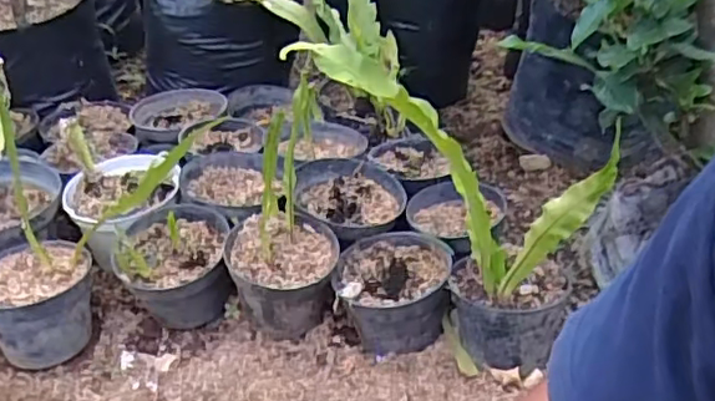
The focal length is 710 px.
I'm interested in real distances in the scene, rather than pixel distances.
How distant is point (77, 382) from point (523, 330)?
1.631ft

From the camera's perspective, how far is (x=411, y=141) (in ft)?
3.519

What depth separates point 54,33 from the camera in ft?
3.894

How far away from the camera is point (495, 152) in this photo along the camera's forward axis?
4.352 feet

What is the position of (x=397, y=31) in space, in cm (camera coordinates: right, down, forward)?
(7.6, -31.8, 133.1)

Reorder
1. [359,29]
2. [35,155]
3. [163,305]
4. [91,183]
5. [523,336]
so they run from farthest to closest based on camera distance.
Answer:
1. [359,29]
2. [35,155]
3. [91,183]
4. [163,305]
5. [523,336]

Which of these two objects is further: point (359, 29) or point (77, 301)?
point (359, 29)

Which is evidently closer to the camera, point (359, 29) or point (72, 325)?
point (72, 325)

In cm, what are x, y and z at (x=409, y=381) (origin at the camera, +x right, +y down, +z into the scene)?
(5.7, 19.9, 77.7)

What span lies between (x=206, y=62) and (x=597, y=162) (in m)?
0.693

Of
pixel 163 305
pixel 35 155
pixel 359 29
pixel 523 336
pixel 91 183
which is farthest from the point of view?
pixel 359 29

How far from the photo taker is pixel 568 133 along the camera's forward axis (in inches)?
46.39

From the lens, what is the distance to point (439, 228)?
3.055ft

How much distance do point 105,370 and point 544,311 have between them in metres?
0.496

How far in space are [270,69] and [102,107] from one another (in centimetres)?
30.2

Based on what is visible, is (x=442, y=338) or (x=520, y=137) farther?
(x=520, y=137)

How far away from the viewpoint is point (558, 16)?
3.760 feet

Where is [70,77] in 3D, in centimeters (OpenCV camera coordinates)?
(-49.9, -21.3, 122.9)

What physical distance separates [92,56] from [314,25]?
1.302ft

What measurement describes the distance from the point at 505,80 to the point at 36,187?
40.85 inches

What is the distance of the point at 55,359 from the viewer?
816 mm

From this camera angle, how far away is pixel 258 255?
0.813m

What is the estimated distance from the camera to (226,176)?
1.006 meters
